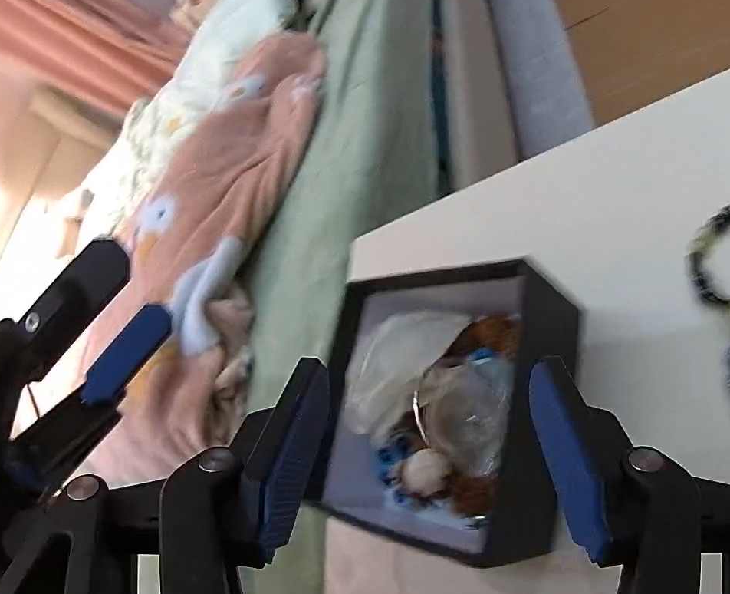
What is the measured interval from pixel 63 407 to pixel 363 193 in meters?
0.295

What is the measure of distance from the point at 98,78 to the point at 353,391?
2.192m

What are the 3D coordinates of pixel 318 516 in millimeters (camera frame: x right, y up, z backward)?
(-33, -140, -280)

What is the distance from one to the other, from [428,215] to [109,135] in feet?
7.590

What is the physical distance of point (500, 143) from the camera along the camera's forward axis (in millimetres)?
664

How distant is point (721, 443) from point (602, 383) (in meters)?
0.059

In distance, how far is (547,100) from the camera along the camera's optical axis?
0.841 meters

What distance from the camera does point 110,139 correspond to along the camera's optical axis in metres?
2.042

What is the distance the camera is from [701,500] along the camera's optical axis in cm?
6.3

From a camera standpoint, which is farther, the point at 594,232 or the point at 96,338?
the point at 96,338

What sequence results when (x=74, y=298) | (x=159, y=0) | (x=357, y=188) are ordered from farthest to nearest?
(x=159, y=0) > (x=357, y=188) > (x=74, y=298)

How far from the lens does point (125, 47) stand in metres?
1.573

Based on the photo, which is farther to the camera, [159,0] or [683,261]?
[159,0]

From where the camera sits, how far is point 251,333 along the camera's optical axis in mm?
420

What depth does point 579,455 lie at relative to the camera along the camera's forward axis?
3.03 inches

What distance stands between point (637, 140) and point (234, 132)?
0.482m

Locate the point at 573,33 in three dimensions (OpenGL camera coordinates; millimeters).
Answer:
(444, 569, -838)

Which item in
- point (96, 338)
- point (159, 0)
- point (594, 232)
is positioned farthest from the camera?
point (159, 0)

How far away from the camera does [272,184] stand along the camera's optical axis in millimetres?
474

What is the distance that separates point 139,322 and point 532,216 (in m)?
0.204

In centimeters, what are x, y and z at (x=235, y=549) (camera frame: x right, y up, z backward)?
(-2.3, -4.3, -7.0)

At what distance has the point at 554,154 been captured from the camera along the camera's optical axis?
9.42 inches

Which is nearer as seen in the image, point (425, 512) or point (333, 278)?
point (425, 512)
